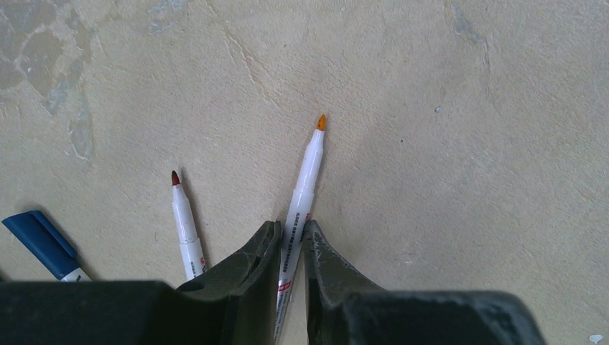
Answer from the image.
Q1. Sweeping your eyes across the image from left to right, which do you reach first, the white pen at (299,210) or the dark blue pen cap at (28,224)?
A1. the dark blue pen cap

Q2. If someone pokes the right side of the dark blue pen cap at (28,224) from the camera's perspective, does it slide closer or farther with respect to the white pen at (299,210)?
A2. farther

